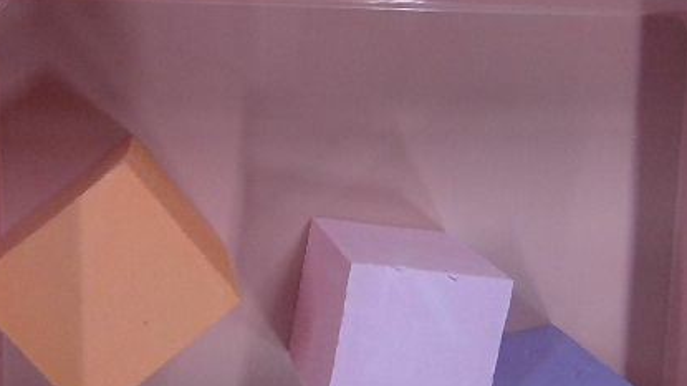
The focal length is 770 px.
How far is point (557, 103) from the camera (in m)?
0.346
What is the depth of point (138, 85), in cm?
30.1
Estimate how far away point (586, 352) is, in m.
0.331
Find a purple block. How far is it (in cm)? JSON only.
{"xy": [401, 308], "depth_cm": 27.1}
